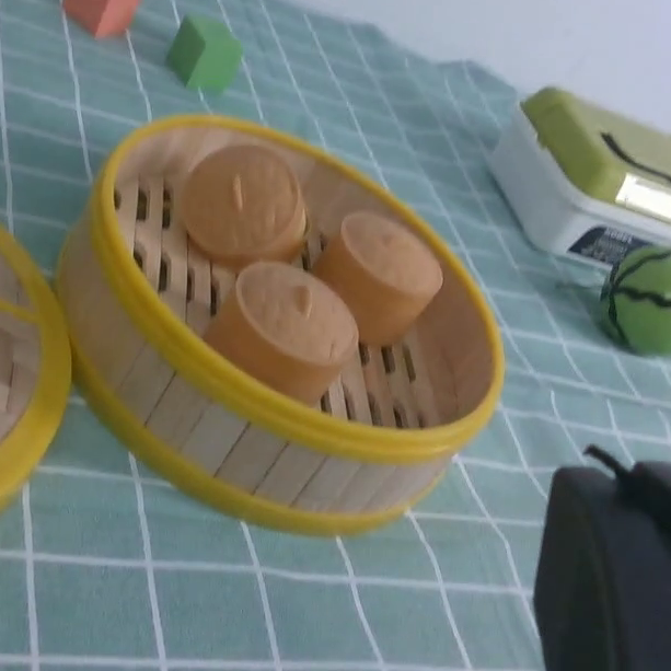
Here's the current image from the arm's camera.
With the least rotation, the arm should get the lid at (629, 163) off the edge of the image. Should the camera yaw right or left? left
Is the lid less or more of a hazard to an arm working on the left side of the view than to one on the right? less
